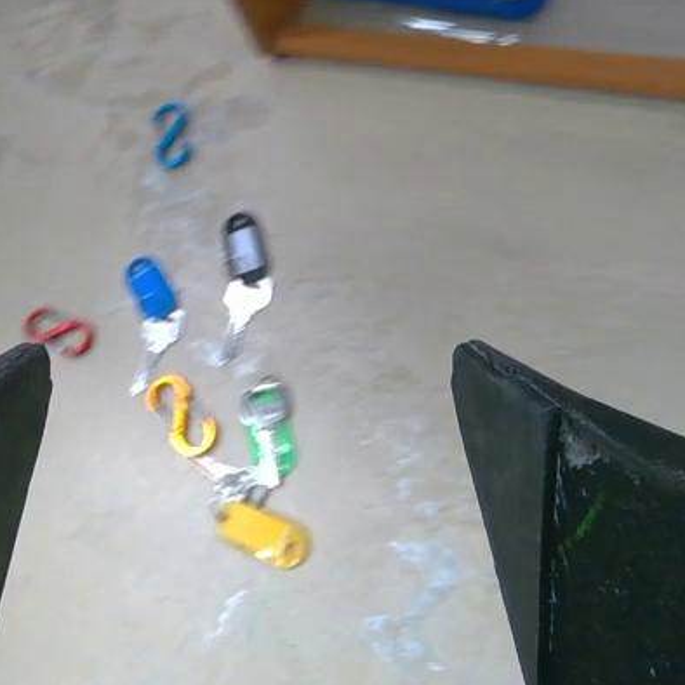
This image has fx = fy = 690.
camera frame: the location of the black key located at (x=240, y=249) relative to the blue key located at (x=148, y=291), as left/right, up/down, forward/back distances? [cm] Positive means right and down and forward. [5.7, -2.5, -1.1]
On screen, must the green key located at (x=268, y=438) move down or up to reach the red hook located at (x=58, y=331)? up
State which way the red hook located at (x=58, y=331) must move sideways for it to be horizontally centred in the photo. right
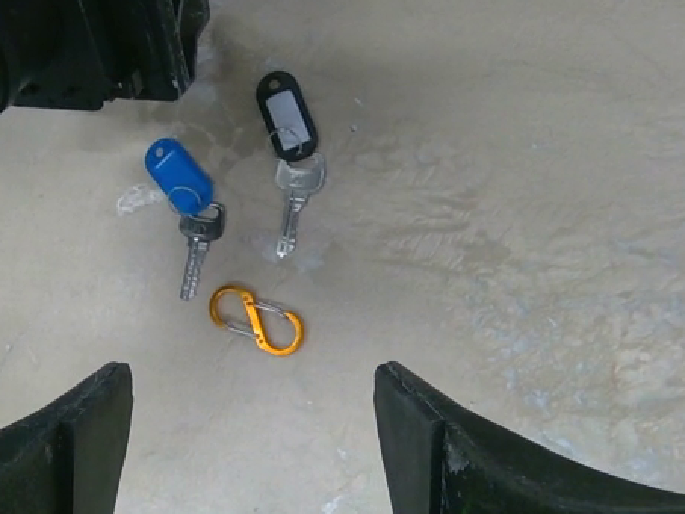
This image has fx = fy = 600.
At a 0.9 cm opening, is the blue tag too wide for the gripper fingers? yes
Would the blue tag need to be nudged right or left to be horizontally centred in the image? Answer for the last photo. right
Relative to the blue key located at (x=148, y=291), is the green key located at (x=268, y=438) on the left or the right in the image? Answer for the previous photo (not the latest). right
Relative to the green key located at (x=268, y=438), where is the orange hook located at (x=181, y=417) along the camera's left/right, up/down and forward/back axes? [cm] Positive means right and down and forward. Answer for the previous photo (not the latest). [-4.8, -0.7, 1.9]
